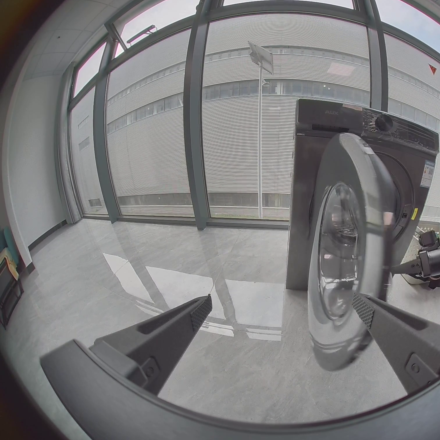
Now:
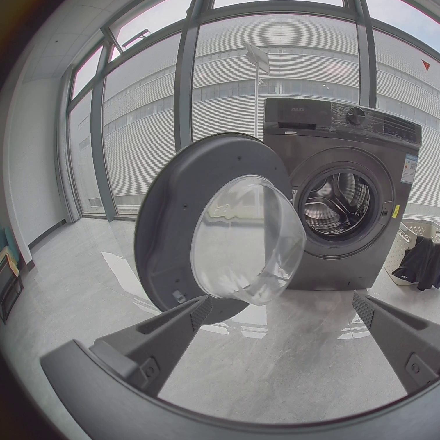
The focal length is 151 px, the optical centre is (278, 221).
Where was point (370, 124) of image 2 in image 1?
[397, 131]
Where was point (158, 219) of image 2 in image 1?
moved
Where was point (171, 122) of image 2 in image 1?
[179, 121]
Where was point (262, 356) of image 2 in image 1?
[291, 360]
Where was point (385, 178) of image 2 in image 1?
[407, 182]
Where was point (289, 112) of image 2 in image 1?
[323, 115]
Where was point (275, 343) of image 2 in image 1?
[302, 346]
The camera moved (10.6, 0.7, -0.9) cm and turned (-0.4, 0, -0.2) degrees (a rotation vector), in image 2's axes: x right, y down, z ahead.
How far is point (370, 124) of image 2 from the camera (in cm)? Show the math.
In image 1: (397, 131)
Lens distortion: too large to triangulate
Depth by eye ≈ 39.3 cm
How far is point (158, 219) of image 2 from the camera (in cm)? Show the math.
In image 1: it moved, so can't triangulate
Depth by eye ≈ 17.5 cm
